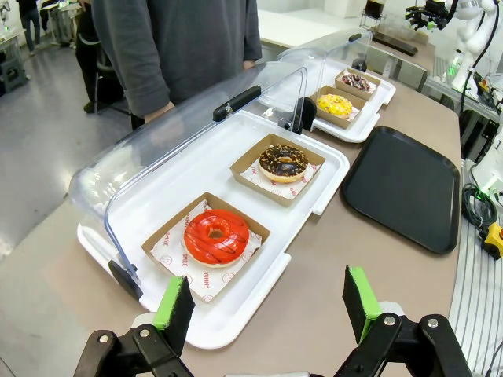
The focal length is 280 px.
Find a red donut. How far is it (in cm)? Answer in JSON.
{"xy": [217, 235], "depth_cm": 41.2}
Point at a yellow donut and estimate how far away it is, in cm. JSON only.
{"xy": [335, 105], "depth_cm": 69.2}
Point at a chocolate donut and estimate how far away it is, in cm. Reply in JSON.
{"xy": [284, 162], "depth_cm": 53.3}
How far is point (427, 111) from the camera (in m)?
0.834
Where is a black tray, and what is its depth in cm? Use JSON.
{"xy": [401, 182], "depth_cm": 56.8}
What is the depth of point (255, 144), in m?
0.550
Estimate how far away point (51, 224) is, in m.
0.432
